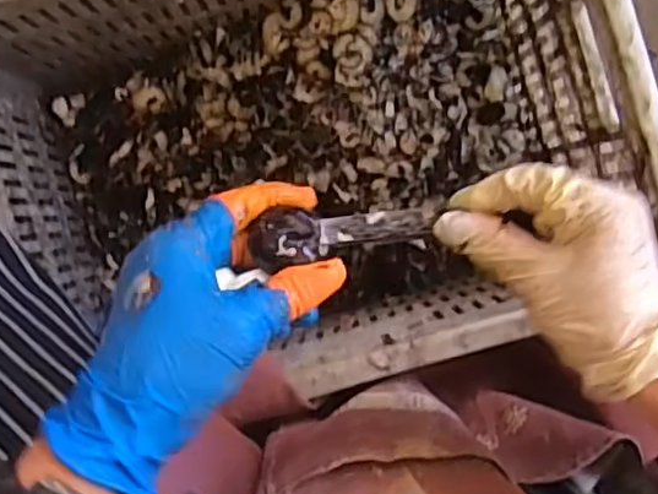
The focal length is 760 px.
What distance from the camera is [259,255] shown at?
35.0 cm

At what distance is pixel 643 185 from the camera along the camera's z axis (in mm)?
501

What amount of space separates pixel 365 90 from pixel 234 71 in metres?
0.120

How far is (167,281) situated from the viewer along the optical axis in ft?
1.029

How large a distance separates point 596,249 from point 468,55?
41.0 cm

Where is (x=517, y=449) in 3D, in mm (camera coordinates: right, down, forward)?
(111, 118, 454)

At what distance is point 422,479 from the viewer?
15.85 inches

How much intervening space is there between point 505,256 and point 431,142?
350mm

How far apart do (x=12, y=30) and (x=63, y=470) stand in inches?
14.07

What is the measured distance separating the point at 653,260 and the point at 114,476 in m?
0.247

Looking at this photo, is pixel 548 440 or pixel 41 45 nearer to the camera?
pixel 548 440

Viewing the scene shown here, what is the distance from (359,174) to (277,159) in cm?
7.4

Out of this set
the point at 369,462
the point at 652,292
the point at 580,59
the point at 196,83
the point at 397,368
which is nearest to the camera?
the point at 652,292

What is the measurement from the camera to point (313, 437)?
43.8 centimetres

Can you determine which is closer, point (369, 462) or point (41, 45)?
point (369, 462)

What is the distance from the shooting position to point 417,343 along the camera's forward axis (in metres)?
0.486

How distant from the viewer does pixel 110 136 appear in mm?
725

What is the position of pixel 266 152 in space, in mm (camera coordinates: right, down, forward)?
(-55, -84, 666)

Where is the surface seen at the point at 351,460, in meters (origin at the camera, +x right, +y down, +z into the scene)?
(0.012, 0.111, 0.407)

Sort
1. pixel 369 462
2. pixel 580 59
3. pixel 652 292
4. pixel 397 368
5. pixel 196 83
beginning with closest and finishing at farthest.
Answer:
pixel 652 292 → pixel 369 462 → pixel 397 368 → pixel 580 59 → pixel 196 83

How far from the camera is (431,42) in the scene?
68.2 cm

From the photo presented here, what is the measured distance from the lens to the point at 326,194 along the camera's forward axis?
0.669 metres
